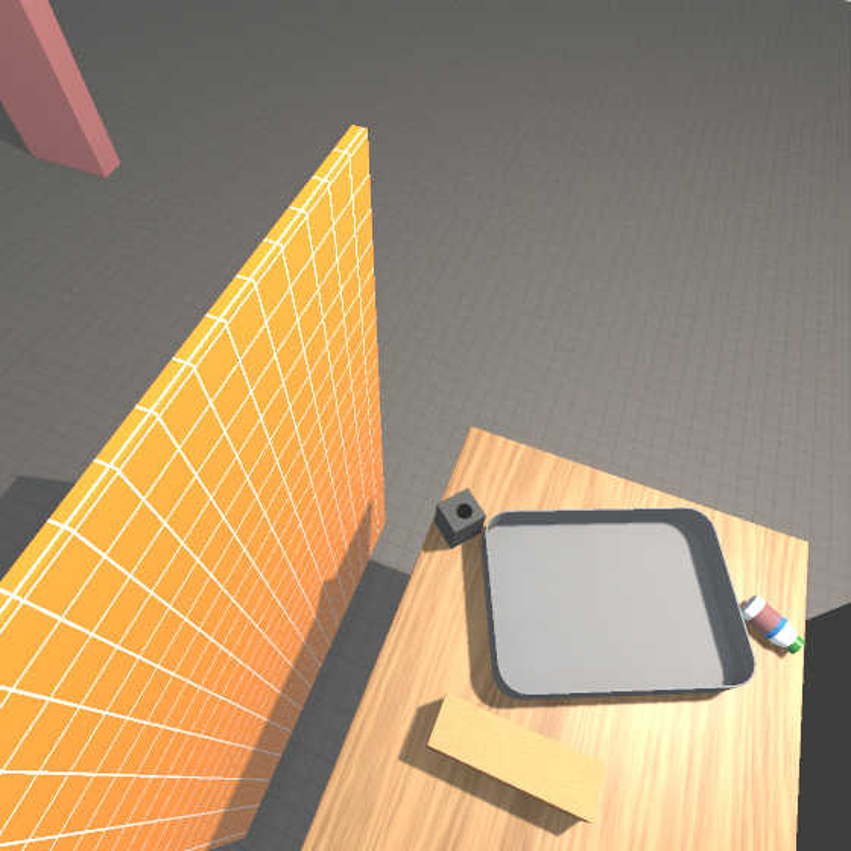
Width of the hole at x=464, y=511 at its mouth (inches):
1.1
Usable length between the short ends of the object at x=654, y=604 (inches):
15.1
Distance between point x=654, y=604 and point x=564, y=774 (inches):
12.5
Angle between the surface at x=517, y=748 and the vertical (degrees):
90
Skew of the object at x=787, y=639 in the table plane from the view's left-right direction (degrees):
47
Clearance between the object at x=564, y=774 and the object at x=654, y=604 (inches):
1.6
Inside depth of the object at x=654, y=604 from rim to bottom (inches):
2.3
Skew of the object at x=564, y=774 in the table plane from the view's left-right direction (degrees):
23
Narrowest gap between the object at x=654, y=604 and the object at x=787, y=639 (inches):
0.8
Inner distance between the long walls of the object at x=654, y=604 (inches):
11.0
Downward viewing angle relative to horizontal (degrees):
59
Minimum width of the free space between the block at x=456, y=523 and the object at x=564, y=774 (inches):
9.2
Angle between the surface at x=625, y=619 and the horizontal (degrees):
0
